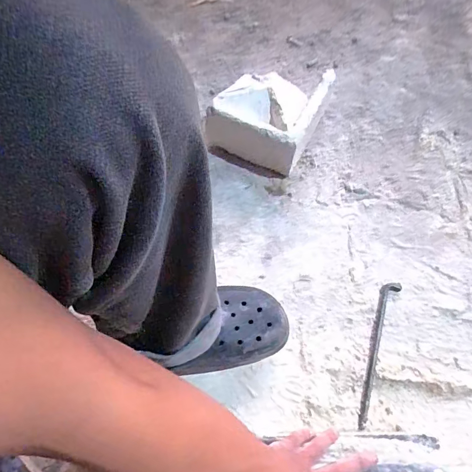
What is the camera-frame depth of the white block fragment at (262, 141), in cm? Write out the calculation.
Edge pixels: (206, 113), (324, 113)
True span parallel to the image plane: about 22.0 cm
Apparent span = 324 - 206 = 118 px
Focal length: about 390 px
Distance from the camera = focal length * true span / apparent span = 390 * 22.0 / 118 = 72.7 cm
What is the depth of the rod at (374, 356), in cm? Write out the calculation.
Edge pixels: (396, 283), (358, 430)
True span parallel to the image plane: about 23.9 cm
Apparent span = sqrt((396 - 358)^2 + (430 - 283)^2) = 152 px
Distance from the camera = focal length * true span / apparent span = 390 * 23.9 / 152 = 61.3 cm
